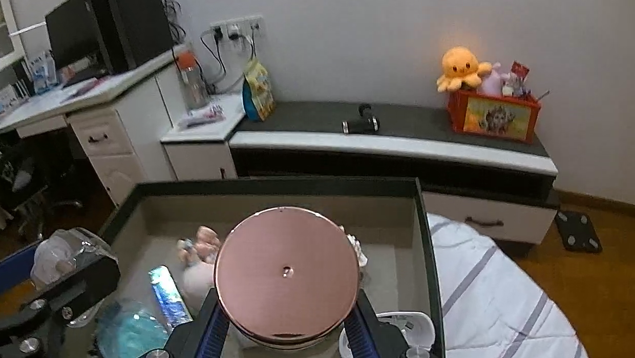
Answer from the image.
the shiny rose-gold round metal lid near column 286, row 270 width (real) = 1.8 in
